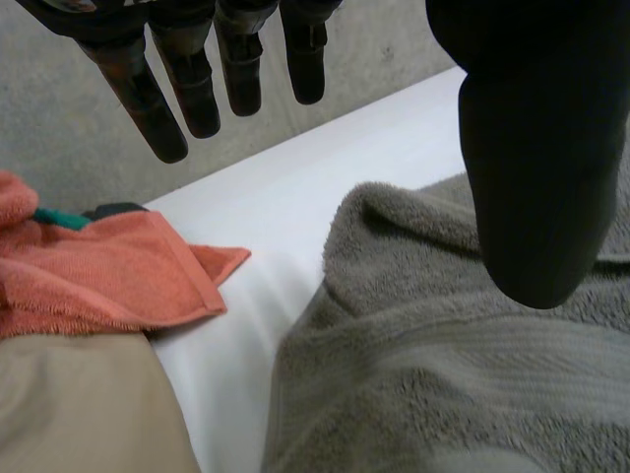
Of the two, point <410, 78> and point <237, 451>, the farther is point <410, 78>.
